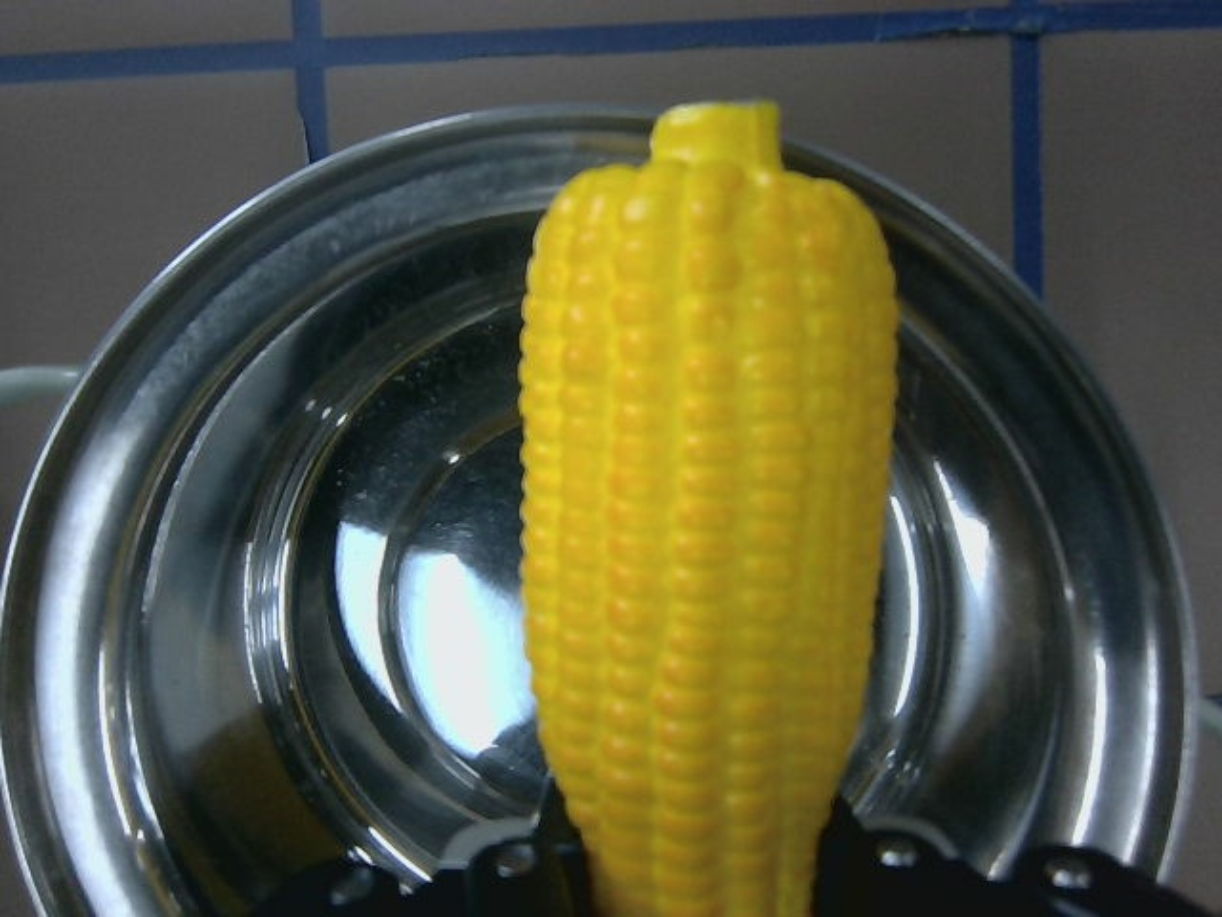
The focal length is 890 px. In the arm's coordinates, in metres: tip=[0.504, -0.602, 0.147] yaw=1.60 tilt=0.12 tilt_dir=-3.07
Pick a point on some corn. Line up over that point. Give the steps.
Corn: at (711, 310)
Spot straight below the gripper: (680, 780)
Gap right in the picture ≈ 0.002 m
Gap up in the picture ≈ 0.076 m
Picture right, in the arm's axes = (cos(yaw), sin(yaw)) = (cos(1.60), sin(1.60)) = (-0.029, 1.000)
Picture up, in the arm's axes = (-sin(yaw), cos(yaw)) = (-1.000, -0.029)
Move = gap right * picture right + gap up * picture up = 0.002 * (-0.029, 1.000) + 0.076 * (-1.000, -0.029) = (-0.076, 0.000) m
Target = tip + move = (0.504, -0.602) + (-0.076, 0.000) = (0.428, -0.602) m
Length of the move = sqrt((-0.076)^2 + 0.000^2) = 0.076 m
Already lined up (within 0.02 m)? 0.076 >= 0.02, so no
